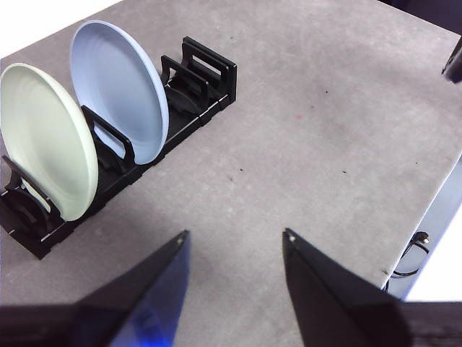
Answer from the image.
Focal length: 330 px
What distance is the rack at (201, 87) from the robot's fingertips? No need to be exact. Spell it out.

Forty-four centimetres.

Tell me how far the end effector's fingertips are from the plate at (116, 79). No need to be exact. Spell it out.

Forty-two centimetres.

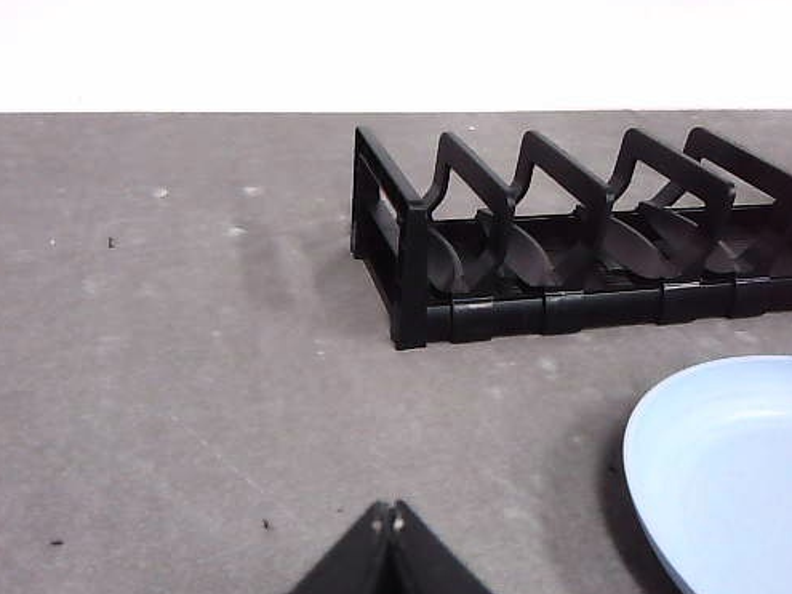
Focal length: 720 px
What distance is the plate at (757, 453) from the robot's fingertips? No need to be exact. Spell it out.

Twenty-four centimetres.

